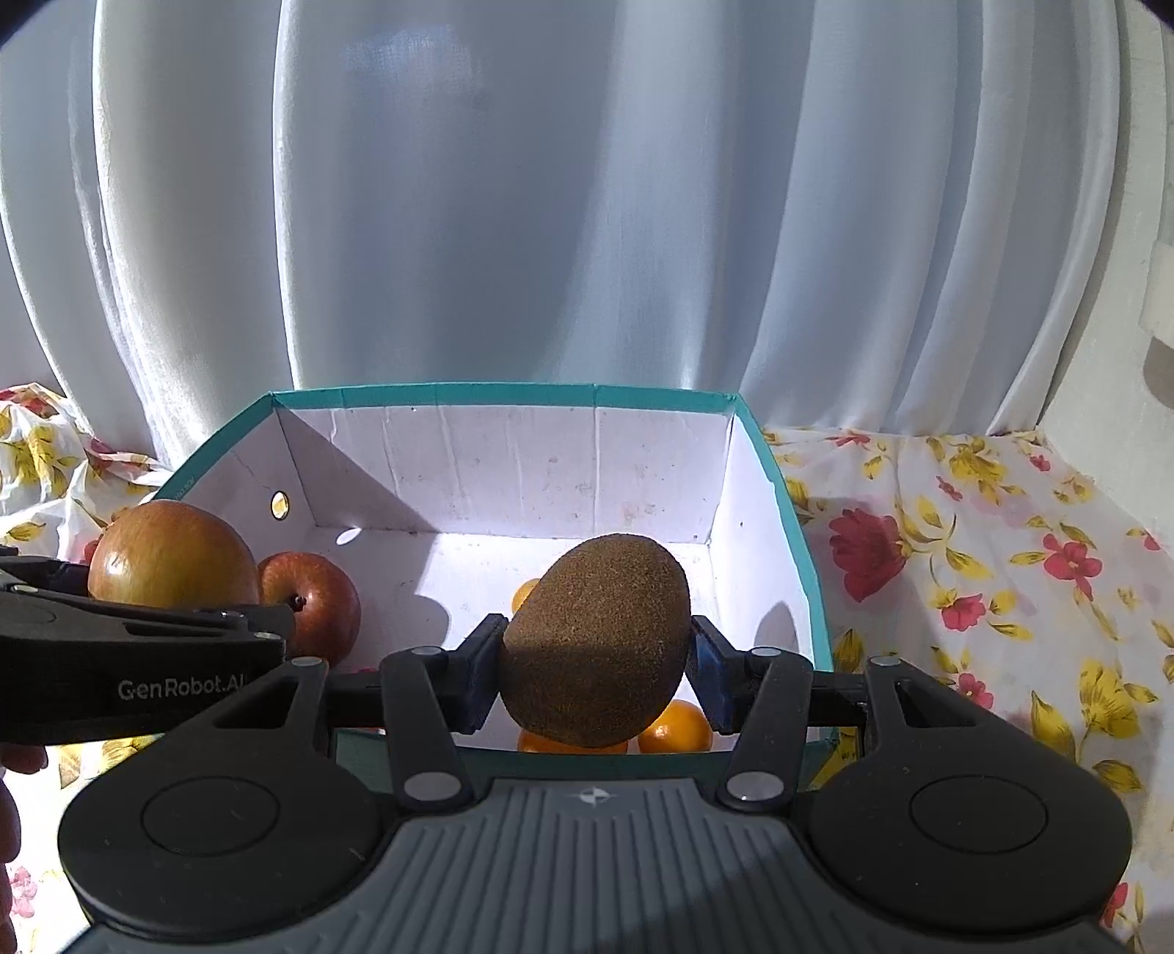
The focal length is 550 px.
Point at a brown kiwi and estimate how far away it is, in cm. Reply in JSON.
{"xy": [595, 639], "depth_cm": 11.5}
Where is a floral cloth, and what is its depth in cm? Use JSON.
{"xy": [991, 558], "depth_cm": 32.3}
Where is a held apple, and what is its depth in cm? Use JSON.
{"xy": [173, 555], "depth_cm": 13.0}
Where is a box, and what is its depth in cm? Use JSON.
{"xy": [514, 393], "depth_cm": 29.3}
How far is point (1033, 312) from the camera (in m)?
0.389
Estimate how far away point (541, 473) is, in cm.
32.1
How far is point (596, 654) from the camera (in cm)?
11.3
